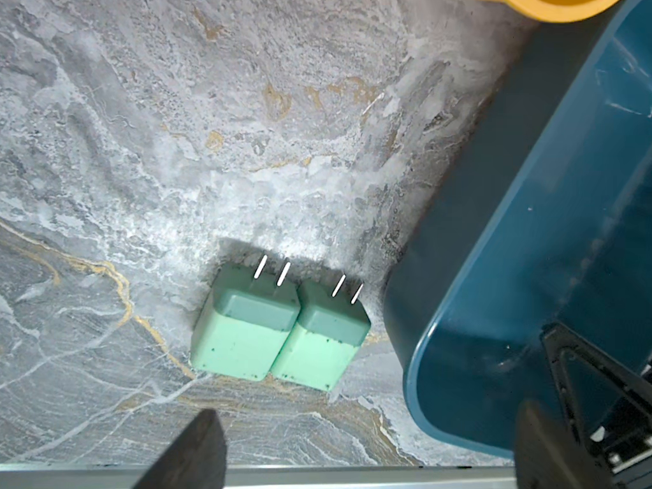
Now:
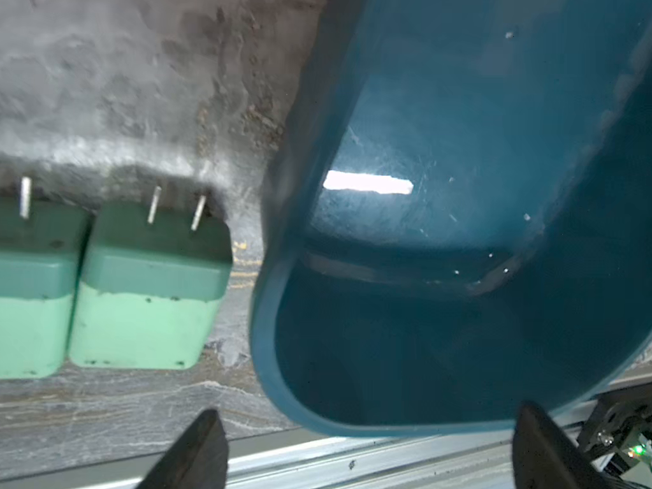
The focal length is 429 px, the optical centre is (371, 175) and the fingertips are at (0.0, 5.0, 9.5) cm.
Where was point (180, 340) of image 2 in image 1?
[333, 369]
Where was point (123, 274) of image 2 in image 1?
[320, 322]
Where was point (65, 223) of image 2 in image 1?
[290, 289]
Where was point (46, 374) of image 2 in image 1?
[255, 380]
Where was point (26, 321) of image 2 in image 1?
[267, 343]
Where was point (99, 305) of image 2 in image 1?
[303, 339]
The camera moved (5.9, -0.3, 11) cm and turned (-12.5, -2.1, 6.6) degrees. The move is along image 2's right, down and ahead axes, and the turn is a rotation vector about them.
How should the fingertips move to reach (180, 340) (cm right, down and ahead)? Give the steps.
Match in image 1: (333, 369)
Lens distortion: small
Corrected for the turn = (333, 369) rotated by (12.5, 2.1, -6.6) degrees = (367, 267)
Disparity in x = 367 - 180 = 187 px
Pixels from centre = 367 - 371 = -4 px
Depth = (focal length × move right - pixels from centre × move ahead) / disparity = (429 × 5.9 - (-4) × 11) / 187 = (2531.1 - (-44)) / 187 = 2575.1 / 187 = 13.8 cm
Right of the camera ≈ -6.1 cm
Down from the camera ≈ 4.9 cm
Offset = (right, down, depth) - fingertips = (-6.1, 4.9, 13.8) - (0.0, 5.0, 9.5) = (-6.1, -0.1, 4.3) cm
Between the fingers? no
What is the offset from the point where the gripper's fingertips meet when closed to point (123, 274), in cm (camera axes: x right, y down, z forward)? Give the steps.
Match in image 1: (320, 322)
Lens distortion: small
Corrected for the turn = (320, 322) rotated by (12.5, 2.1, -6.6) degrees = (349, 227)
Disparity in x = 349 - 123 = 226 px
Pixels from centre = 349 - 371 = -22 px
Depth = (focal length × move right - pixels from centre × move ahead) / disparity = (429 × 5.9 - (-22) × 11) / 226 = (2531.1 - (-242)) / 226 = 2773.1 / 226 = 12.3 cm
Right of the camera ≈ -7.1 cm
Down from the camera ≈ 2.6 cm
Offset = (right, down, depth) - fingertips = (-7.1, 2.6, 12.3) - (0.0, 5.0, 9.5) = (-7.1, -2.4, 2.8) cm
Between the fingers? no
